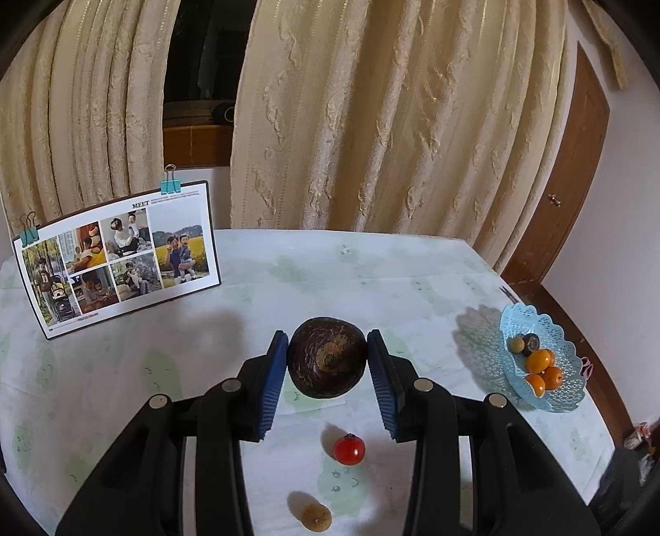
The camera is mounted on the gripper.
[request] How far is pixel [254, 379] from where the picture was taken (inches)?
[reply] 3.3 in
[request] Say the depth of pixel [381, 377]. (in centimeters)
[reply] 9.3 cm
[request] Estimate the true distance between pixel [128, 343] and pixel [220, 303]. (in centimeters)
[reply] 13.7 cm
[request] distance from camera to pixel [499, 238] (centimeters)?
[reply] 89.4 cm
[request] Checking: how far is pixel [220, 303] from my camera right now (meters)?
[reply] 0.310 m
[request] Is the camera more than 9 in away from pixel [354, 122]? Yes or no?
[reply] Yes
